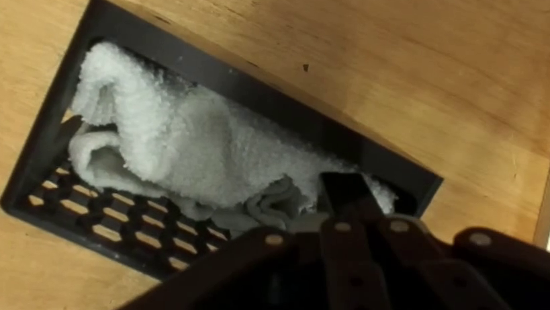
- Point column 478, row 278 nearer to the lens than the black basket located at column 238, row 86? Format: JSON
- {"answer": true}
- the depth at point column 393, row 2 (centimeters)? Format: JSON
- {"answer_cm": 29.2}
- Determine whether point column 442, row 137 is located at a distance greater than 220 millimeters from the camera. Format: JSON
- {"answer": true}
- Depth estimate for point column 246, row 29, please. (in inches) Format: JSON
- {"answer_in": 11.2}
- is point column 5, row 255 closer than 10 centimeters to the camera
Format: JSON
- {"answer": false}
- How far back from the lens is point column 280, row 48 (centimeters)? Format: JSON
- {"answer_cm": 29.0}
